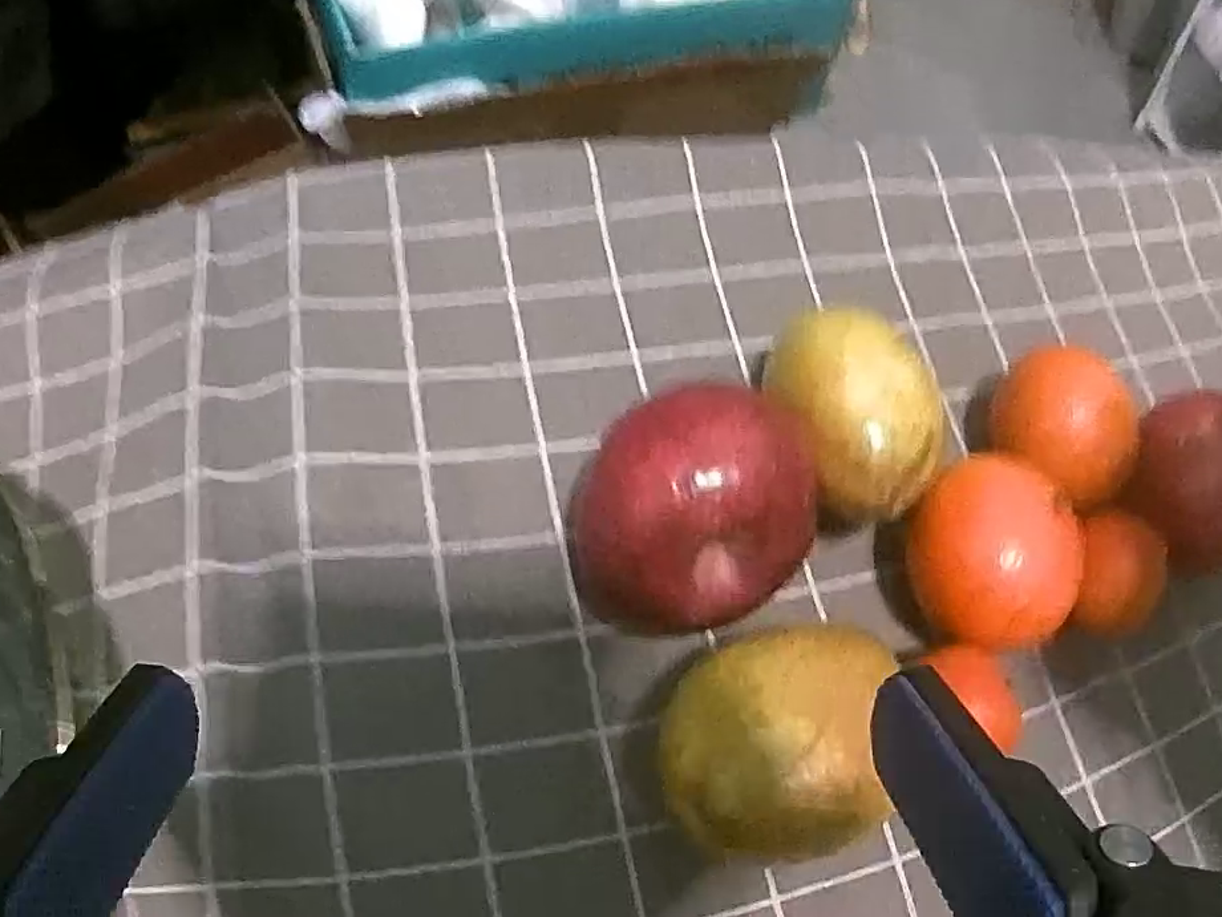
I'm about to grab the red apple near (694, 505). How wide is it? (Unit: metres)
To grasp the red apple near (694, 505), the gripper must open about 0.069 m.
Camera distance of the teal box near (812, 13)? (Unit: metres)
The camera is separated from the teal box near (812, 13) by 0.469 m.
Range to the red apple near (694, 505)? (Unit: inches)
The depth of the red apple near (694, 505) is 8.1 in.
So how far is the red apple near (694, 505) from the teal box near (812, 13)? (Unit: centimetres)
The direct distance between the red apple near (694, 505) and the teal box near (812, 13) works out to 42.4 cm.
